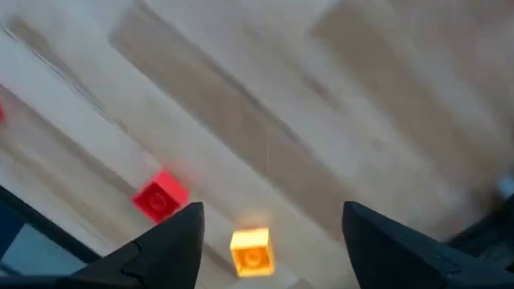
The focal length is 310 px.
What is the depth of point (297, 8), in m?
0.196
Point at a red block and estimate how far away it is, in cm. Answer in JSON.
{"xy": [160, 196], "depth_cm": 24.9}
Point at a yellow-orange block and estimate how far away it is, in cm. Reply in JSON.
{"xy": [251, 250], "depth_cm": 25.6}
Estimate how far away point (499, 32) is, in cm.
18.9
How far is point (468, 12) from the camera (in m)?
0.186
